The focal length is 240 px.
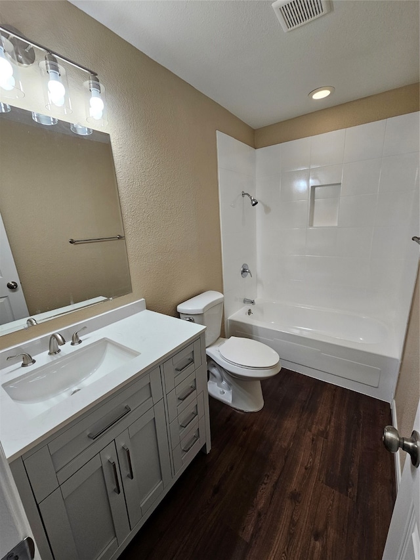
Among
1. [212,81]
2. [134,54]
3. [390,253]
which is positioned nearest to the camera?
[134,54]

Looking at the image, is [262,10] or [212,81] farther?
[212,81]

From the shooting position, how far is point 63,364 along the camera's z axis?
1055mm

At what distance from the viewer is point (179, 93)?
5.40ft

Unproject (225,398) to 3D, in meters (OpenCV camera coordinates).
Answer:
(0.12, 0.92, 1.87)

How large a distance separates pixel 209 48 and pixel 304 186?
149cm

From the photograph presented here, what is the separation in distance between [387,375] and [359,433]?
0.49 metres

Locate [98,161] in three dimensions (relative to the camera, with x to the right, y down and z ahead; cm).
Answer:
(-59, -62, 127)

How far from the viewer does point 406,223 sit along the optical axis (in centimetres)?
204

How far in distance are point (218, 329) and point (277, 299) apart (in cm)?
122

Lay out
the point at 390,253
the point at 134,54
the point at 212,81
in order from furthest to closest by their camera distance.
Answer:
the point at 390,253, the point at 212,81, the point at 134,54

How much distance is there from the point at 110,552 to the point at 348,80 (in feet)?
9.78

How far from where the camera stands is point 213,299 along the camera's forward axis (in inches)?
72.1

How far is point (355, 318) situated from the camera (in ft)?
7.86

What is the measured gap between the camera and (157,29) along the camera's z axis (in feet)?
4.03

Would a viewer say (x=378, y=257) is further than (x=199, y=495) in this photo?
Yes

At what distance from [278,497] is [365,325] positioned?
5.64 ft

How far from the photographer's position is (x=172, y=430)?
116cm

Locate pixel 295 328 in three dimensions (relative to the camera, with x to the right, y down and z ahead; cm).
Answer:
(79, 45, 221)

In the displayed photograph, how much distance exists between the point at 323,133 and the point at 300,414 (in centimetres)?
242

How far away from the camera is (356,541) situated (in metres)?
1.06

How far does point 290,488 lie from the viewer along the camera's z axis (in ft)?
4.20

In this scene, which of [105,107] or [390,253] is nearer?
[105,107]
